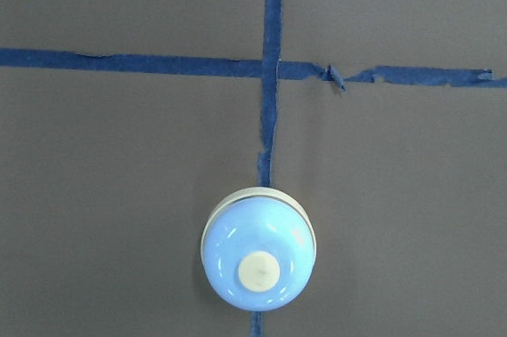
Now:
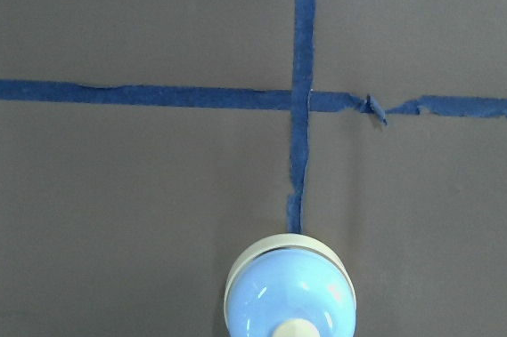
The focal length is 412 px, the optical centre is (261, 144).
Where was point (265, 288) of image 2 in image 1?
[234, 229]
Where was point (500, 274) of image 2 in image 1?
[444, 224]
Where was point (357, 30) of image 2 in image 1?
[320, 7]
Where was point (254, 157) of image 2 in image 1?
[229, 119]
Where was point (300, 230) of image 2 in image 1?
[269, 184]
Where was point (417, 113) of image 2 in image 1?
[372, 81]
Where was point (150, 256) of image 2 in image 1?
[138, 205]
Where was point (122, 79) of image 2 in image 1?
[113, 49]
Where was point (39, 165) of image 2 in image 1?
[41, 124]
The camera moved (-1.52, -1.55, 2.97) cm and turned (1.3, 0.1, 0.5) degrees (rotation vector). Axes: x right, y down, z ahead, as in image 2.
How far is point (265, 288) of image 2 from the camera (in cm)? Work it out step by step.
In image 1: (234, 229)
Lens distortion: small
Corrected for the turn = (234, 229) rotated by (-1.3, -0.1, -0.5) degrees = (234, 239)
Parallax in y = 239 - 288 = -49 px
Pixels from centre = 239 - 144 = 95 px
Depth = (focal length * move down - pixels from centre * move ahead) / parallax = (412 * (-1.55) - 95 * 2.97) / (-49) = (-638.6 - 282.15) / (-49) = -920.75 / (-49) = 18.8 cm
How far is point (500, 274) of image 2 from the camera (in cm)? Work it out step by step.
In image 1: (444, 224)
Lens distortion: small
Corrected for the turn = (444, 224) rotated by (-1.3, -0.1, -0.5) degrees = (445, 232)
Parallax in x = 445 - 500 = -55 px
Pixels from centre = 445 - 261 = 184 px
Depth = (focal length * move right - pixels from centre * move ahead) / parallax = (412 * (-1.52) - 184 * 2.97) / (-55) = (-626.24 - 546.48) / (-55) = -1172.72 / (-55) = 21.3 cm
